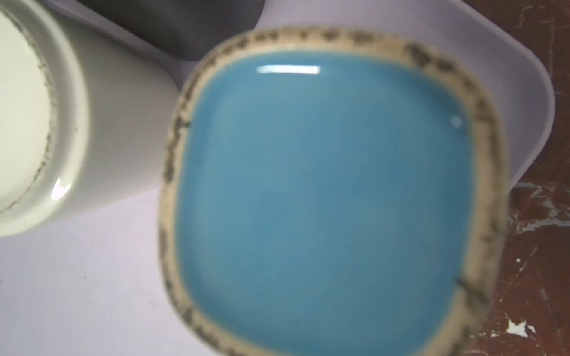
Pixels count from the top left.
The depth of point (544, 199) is 16 centimetres.
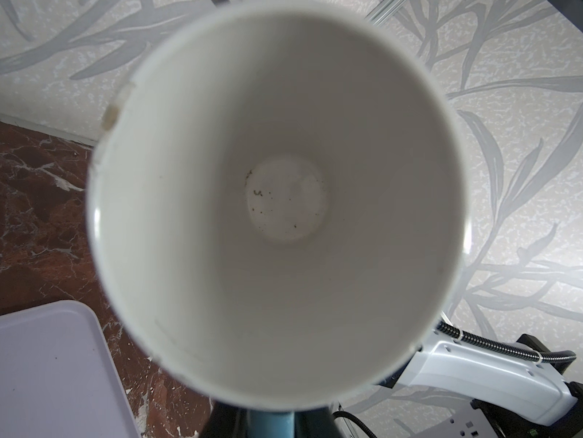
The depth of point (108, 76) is 42 centimetres.
